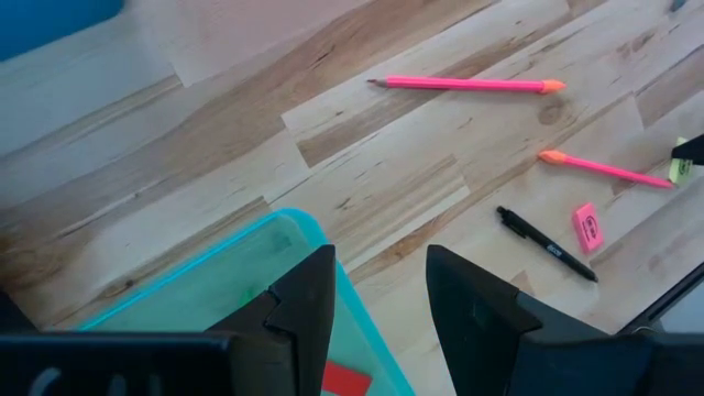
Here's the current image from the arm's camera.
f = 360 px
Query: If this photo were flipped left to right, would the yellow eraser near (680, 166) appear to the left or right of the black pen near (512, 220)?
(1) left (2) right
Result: (1) left
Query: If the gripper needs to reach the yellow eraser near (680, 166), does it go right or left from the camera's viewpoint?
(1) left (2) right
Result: (2) right
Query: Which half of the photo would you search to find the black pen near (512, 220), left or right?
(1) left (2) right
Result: (2) right
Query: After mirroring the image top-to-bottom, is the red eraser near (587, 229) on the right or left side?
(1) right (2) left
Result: (1) right
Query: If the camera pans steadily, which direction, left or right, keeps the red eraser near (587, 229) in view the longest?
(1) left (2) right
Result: (2) right
